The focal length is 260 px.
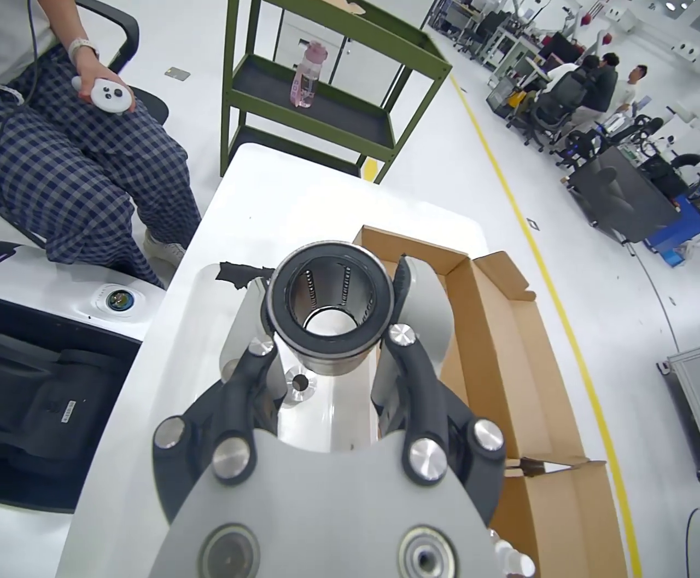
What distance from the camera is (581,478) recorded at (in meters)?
0.374

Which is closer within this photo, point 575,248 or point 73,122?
point 73,122

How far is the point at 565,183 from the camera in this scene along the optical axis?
2949mm

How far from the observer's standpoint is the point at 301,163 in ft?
1.789

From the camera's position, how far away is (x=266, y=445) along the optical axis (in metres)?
0.060

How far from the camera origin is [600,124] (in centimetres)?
293.2

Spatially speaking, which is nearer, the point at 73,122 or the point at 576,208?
the point at 73,122

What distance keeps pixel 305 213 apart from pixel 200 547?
46.8 centimetres

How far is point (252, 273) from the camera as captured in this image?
11.11 inches

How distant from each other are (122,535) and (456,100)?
3981 millimetres

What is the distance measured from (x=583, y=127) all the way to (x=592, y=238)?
1.802 m

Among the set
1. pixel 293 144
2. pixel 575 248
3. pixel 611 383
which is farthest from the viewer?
pixel 575 248

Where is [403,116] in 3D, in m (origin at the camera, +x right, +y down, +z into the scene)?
(0.564, -1.422, 2.264)

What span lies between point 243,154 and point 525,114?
4138 mm

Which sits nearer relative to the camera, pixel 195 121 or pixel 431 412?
pixel 431 412

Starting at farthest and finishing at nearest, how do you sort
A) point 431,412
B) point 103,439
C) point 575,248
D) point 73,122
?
point 575,248 > point 73,122 > point 103,439 > point 431,412

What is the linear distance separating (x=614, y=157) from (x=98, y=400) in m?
4.205

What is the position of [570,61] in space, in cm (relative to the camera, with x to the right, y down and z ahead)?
(288.3, -268.8, 290.0)

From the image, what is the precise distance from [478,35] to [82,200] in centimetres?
609.9

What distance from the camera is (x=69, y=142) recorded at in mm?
454

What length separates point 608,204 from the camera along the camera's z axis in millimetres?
2456

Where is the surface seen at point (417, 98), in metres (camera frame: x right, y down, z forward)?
(0.789, -1.815, 2.585)

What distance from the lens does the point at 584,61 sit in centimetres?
266.8
